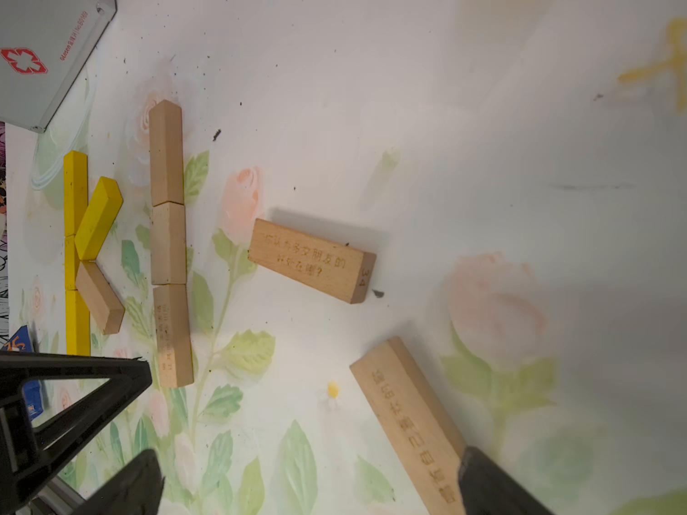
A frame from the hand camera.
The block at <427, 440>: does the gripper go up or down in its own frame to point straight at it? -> down
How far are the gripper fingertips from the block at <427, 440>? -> about 6.0 centimetres
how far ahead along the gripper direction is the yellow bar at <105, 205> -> about 24.3 centimetres
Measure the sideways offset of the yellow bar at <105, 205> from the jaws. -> left 20.6 centimetres
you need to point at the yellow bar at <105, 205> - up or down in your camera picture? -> up
